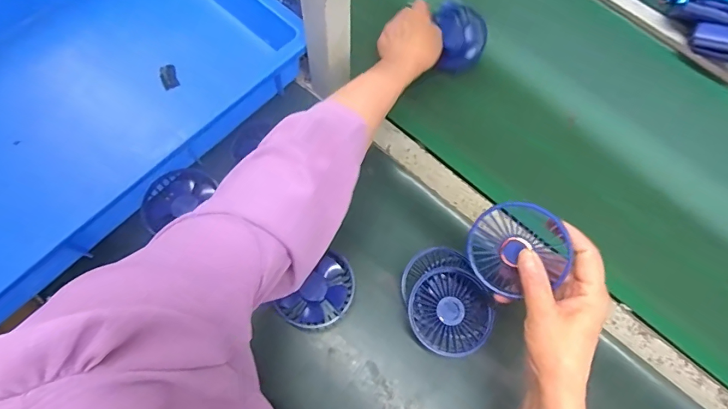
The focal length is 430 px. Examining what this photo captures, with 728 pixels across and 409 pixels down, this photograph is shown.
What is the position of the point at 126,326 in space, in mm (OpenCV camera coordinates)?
(-104, 54, 188)

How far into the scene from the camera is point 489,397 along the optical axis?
45.4cm

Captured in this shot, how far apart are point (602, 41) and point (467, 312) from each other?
1.584ft

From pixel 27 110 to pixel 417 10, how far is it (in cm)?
56.6

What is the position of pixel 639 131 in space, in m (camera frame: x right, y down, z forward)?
(0.422, -0.112, 0.655)

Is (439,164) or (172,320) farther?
(439,164)

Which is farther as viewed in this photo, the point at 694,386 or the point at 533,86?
the point at 533,86

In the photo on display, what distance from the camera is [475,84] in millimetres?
666

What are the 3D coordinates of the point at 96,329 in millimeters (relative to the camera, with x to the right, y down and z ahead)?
(-111, 52, 178)

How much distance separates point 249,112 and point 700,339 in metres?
0.687

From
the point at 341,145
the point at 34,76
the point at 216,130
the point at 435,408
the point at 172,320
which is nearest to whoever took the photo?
the point at 172,320

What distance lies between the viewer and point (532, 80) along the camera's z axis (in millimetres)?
674

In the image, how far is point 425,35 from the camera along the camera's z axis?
517 millimetres

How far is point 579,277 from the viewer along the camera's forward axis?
35.9cm

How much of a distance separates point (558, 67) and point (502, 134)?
0.131m

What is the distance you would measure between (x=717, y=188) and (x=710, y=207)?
0.093 feet

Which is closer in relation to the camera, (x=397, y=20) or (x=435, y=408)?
(x=435, y=408)

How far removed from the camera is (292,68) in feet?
1.757

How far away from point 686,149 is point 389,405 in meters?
0.564

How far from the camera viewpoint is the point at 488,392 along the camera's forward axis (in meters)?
0.455

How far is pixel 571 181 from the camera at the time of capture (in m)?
0.689

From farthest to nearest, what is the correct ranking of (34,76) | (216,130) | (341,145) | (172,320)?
(34,76) → (216,130) → (341,145) → (172,320)

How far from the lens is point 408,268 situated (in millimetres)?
474
